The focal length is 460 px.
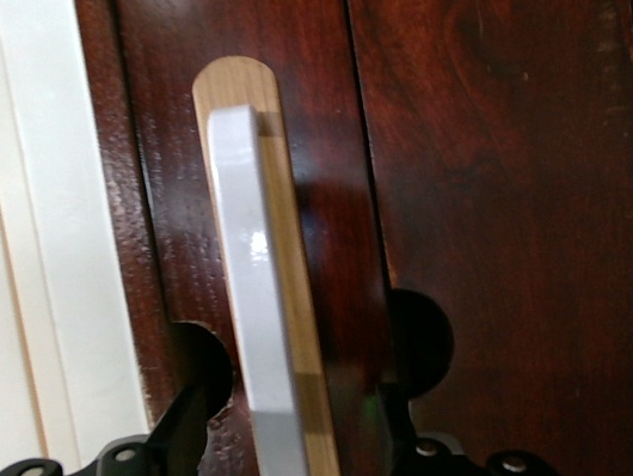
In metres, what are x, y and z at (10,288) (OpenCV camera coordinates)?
(-0.115, 0.019, 0.174)

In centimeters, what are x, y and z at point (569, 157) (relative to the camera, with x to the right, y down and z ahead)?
(8.8, -2.8, 16.1)

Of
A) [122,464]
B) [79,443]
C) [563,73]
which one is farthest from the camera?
[79,443]

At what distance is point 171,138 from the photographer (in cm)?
16.6

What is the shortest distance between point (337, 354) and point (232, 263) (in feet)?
0.192

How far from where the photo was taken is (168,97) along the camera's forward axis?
0.165 metres

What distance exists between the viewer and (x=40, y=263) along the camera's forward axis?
173 millimetres

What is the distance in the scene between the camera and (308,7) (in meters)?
0.160

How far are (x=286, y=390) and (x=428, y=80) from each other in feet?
0.372

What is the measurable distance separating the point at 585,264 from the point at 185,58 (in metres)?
0.160

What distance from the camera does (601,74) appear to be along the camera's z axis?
157 mm

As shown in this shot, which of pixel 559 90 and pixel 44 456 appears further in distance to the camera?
pixel 44 456

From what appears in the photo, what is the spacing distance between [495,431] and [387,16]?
0.506 ft

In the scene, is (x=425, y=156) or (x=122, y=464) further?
(x=425, y=156)

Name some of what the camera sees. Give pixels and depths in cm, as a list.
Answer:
- handle (253,310): 13.8 cm

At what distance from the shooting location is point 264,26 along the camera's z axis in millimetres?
162

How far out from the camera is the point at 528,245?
16.4 centimetres

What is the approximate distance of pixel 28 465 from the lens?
104 millimetres
